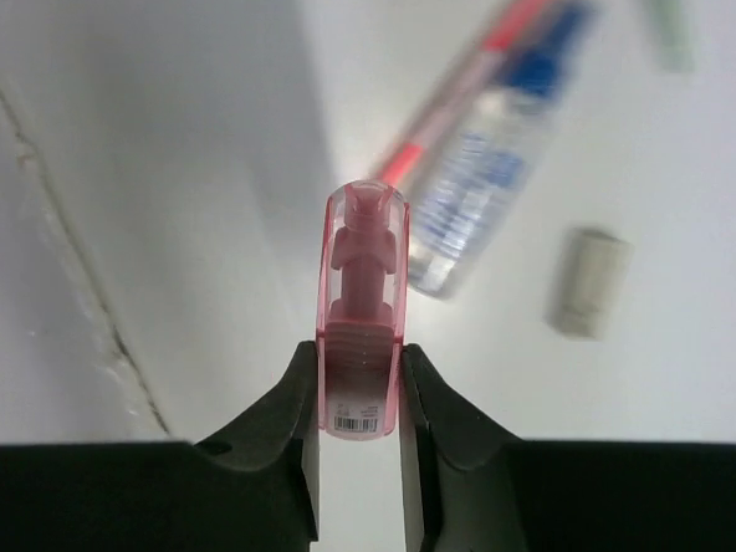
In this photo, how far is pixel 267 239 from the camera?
0.220 m

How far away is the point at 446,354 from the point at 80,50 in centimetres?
20.8

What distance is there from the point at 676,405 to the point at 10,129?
363 millimetres

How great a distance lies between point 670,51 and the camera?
0.669 feet

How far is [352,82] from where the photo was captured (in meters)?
0.197

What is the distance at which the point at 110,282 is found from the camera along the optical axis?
0.221 meters

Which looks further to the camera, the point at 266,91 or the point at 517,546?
the point at 266,91

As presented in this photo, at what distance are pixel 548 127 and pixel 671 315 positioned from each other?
0.426 feet

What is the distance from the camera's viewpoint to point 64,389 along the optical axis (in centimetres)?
23.4

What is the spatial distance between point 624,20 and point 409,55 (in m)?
0.090

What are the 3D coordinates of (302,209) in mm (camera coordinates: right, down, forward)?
(-29, -29, 216)

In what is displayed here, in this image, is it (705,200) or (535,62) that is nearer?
(535,62)

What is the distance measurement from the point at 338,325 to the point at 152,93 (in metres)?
0.126

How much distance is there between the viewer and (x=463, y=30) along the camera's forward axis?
0.634 ft

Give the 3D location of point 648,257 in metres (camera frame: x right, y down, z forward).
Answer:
(0.141, -0.009, 0.244)

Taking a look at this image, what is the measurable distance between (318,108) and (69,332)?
0.500 ft

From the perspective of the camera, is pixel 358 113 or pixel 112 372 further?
pixel 112 372

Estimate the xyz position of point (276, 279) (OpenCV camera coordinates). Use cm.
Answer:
(-4.2, 0.1, 22.8)

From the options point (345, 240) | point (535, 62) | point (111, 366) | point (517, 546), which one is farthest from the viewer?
point (111, 366)

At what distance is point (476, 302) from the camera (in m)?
0.244

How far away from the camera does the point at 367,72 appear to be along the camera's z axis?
19.6 cm

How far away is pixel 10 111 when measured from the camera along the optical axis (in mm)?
189

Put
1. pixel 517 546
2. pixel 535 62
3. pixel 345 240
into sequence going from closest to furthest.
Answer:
pixel 517 546 → pixel 345 240 → pixel 535 62
